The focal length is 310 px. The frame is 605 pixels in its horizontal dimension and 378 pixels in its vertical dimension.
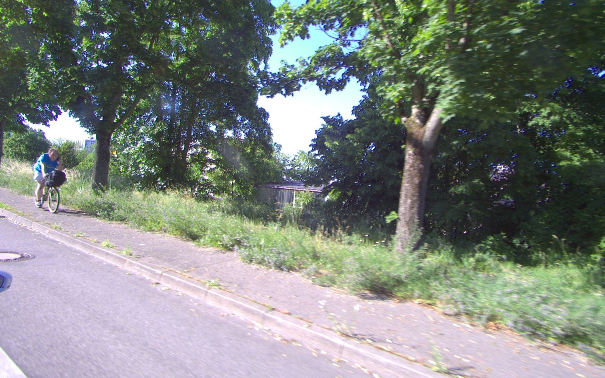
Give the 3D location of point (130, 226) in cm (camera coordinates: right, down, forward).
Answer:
(-440, 71, 789)

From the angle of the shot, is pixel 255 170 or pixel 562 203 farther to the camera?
pixel 255 170

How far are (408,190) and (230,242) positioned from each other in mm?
3701

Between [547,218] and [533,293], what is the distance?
23.9 ft

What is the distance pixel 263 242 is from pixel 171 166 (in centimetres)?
1136

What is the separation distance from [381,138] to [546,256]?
6.65 metres

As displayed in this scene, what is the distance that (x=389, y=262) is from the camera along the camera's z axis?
553 cm

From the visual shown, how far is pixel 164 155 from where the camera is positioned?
16.1 m

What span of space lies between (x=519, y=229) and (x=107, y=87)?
1563 cm

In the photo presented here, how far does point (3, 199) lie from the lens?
33.6 ft

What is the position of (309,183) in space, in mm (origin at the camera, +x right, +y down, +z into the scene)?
(227, -572, 13356)

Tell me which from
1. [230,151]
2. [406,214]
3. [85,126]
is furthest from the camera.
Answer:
[230,151]

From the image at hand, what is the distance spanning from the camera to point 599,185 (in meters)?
9.47

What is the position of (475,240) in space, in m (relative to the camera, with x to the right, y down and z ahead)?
(6.38, 1.53, 11.56)

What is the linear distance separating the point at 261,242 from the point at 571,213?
10193mm

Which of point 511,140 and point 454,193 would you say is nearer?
point 511,140

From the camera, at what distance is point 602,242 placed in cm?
858

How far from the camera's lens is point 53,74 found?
10727 mm

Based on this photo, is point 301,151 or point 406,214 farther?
point 301,151

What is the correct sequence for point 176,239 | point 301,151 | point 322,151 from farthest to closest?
point 301,151
point 322,151
point 176,239

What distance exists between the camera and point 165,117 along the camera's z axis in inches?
740

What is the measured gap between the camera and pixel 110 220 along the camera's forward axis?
8.47 m

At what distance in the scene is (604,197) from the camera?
885cm
